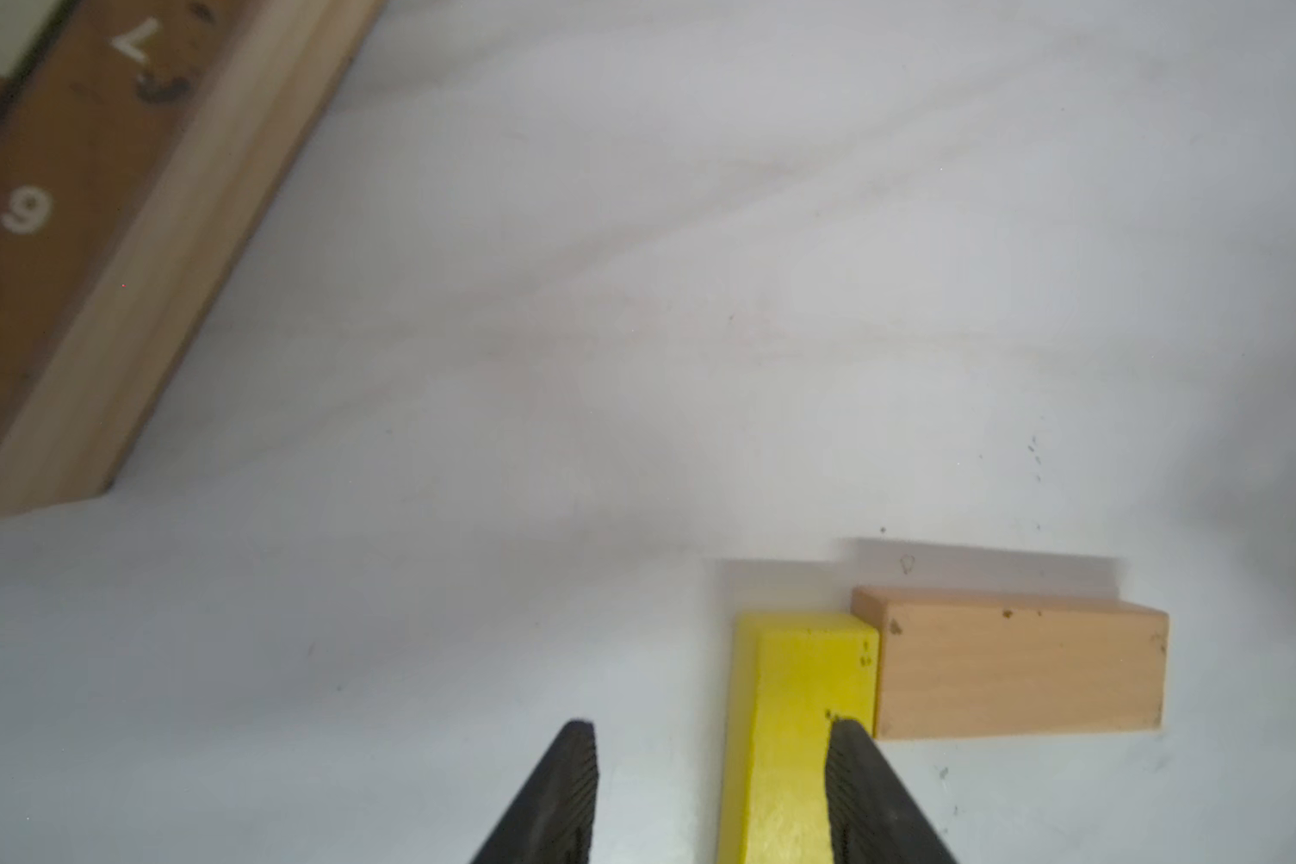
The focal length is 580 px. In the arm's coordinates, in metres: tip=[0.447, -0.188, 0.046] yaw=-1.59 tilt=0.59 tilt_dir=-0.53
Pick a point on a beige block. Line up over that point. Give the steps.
Beige block: pixel (1016, 668)
Where the gripper would land: (666, 680)
Gap right in the image ≈ 0.081 m
Gap up in the image ≈ -0.001 m
Image right, in the arm's axes = (cos(yaw), sin(yaw)) = (cos(-1.59), sin(-1.59)) = (-0.019, -1.000)
Image up, in the arm's axes = (-sin(yaw), cos(yaw)) = (1.000, -0.019)
Move = gap right · image right + gap up · image up = 0.081 · (-0.019, -1.000) + (-0.001) · (1.000, -0.019) = (-0.003, -0.081) m
Target = tip + move = (0.447, -0.188) + (-0.003, -0.081) = (0.444, -0.269) m
Length of the move = √((-0.003)² + (-0.081)²) = 0.081 m
Lined up to begin with (within 0.02 m)? 0.081 ≥ 0.02, so no
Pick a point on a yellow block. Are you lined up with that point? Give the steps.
Yellow block: pixel (790, 784)
Where the gripper would land: (666, 680)
Gap right in the image ≈ 0.022 m
Gap up in the image ≈ -0.017 m
Image right, in the arm's axes = (cos(yaw), sin(yaw)) = (cos(-1.59), sin(-1.59)) = (-0.019, -1.000)
Image up, in the arm's axes = (-sin(yaw), cos(yaw)) = (1.000, -0.019)
Move = gap right · image right + gap up · image up = 0.022 · (-0.019, -1.000) + (-0.017) · (1.000, -0.019) = (-0.017, -0.022) m
Target = tip + move = (0.447, -0.188) + (-0.017, -0.022) = (0.430, -0.210) m
Length of the move = √((-0.017)² + (-0.022)²) = 0.028 m
Lined up (within 0.02 m)? 0.028 ≥ 0.02, so no
